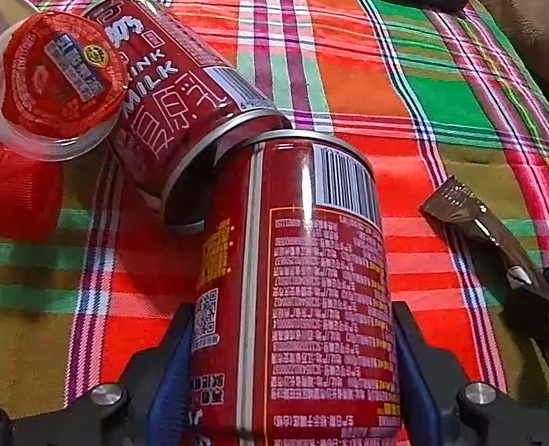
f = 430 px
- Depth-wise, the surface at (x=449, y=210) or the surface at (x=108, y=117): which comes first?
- The surface at (x=108, y=117) is nearer.
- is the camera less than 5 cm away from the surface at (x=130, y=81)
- No.
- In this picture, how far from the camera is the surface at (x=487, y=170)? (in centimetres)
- 18.7 cm.
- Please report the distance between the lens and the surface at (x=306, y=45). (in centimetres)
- The surface at (x=306, y=45) sits about 21.7 cm away.
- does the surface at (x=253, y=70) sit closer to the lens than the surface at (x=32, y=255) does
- No.
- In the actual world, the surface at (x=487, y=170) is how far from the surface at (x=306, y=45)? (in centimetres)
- It comes to 11.6 cm.
